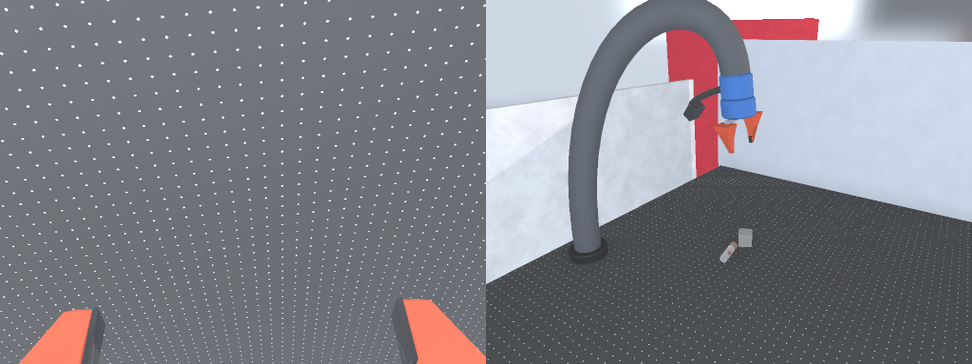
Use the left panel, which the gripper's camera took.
### Quick one: depth of the point at (349, 176)? In inches, please. Number only.
19.7

### As seen in the photo, which lies farther from the camera: the point at (115, 136) or the point at (291, 336)?
point at (291, 336)

### Which is farther from the spot the photo was taken from, the point at (132, 173) or the point at (64, 292)?
point at (64, 292)

### I need to know which of the point at (166, 91) and the point at (302, 245) is farther from the camera.
point at (302, 245)

### Compute the norm of the vector from the point at (166, 91) to the point at (115, 136). In inches, please. Number only.
2.5

### distance the point at (132, 173) and the point at (349, 176)
In inches, please. Number only.
7.9

### Can you measure the point at (64, 292) to the point at (291, 336)? In inches, please. Number only.
13.3

